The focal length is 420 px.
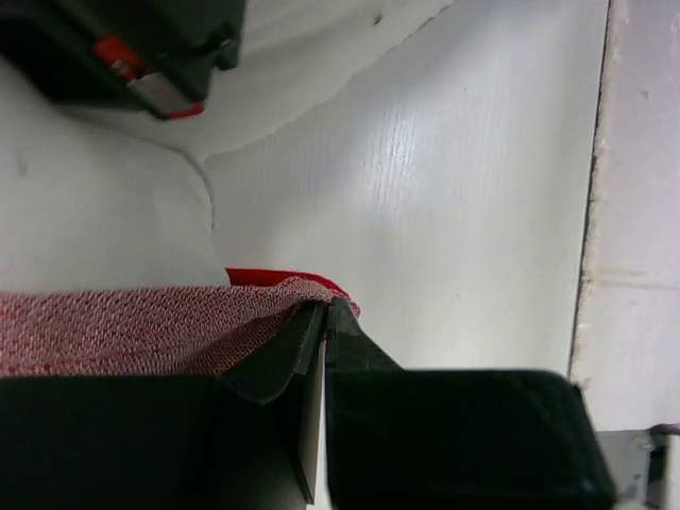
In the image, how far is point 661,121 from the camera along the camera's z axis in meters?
0.351

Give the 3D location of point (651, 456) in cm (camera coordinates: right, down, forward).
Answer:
(28.0, 17.7, 37.1)

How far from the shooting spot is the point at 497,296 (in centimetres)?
31.9

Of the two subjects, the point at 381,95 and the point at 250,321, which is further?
the point at 381,95

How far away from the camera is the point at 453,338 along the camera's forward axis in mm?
309

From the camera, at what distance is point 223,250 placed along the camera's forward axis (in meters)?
0.253

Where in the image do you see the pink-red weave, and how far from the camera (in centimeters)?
(128, 324), 12.2 centimeters

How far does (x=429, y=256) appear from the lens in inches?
11.76

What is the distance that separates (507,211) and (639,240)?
0.134 meters

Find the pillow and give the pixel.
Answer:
[96,213]

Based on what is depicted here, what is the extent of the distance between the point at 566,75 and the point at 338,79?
193 millimetres

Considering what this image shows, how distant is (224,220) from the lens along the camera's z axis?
0.253 metres

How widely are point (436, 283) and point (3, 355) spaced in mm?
248

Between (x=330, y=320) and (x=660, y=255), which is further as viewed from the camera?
(x=660, y=255)

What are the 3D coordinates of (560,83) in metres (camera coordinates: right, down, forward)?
(0.172, -0.141, 0.326)

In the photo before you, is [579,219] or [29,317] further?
[579,219]

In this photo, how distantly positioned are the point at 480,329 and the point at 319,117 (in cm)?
19.5

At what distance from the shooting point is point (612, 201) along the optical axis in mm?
340

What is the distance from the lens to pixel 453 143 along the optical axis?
300 mm
